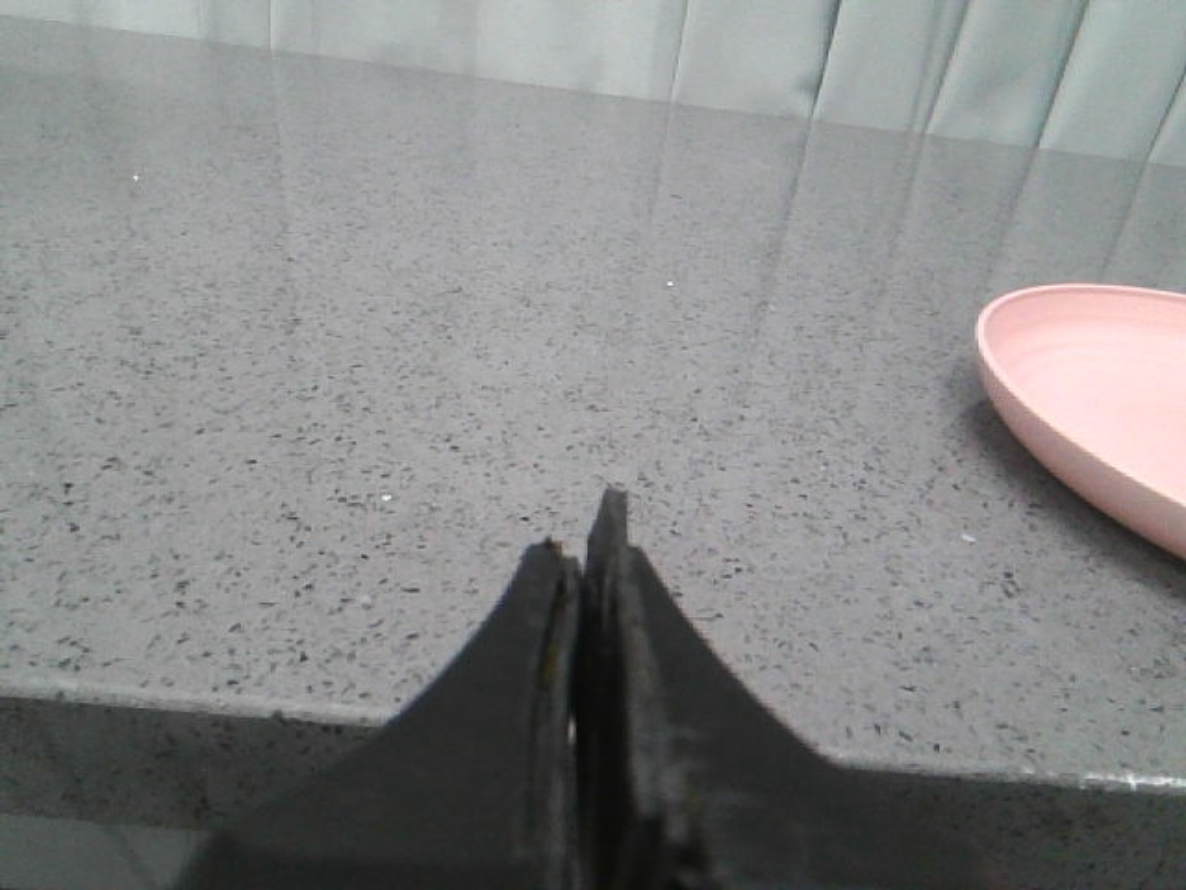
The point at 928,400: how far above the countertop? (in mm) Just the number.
0
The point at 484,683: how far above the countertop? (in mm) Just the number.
83
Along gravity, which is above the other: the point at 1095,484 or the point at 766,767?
point at 766,767
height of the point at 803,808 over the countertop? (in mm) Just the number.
93
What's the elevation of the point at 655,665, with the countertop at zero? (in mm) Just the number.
83
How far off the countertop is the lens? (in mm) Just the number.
146
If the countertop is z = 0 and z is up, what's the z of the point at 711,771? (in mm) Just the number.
91
